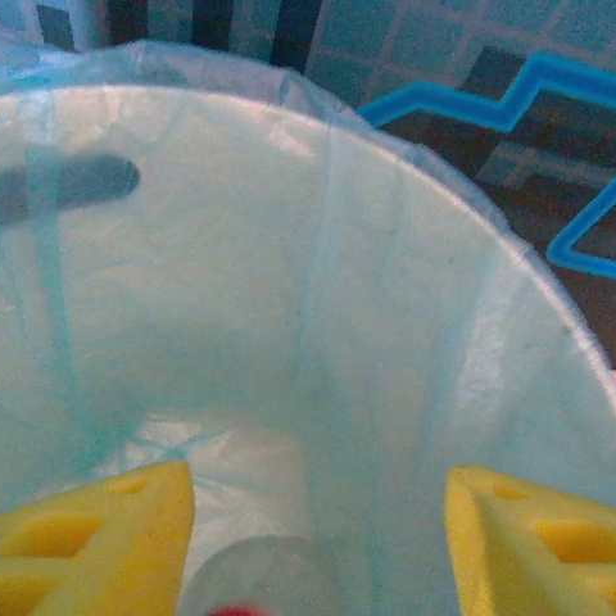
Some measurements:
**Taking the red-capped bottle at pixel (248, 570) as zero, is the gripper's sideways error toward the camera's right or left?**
right

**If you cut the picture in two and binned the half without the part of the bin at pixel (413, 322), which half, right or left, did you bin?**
left

